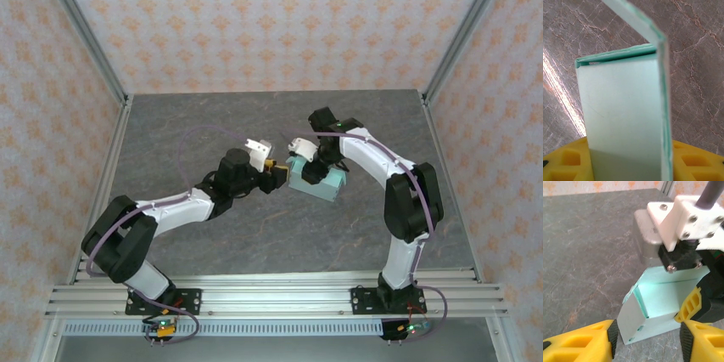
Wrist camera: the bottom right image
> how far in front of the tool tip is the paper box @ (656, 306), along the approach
Around 57 millimetres.
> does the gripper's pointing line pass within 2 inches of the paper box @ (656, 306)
Yes.
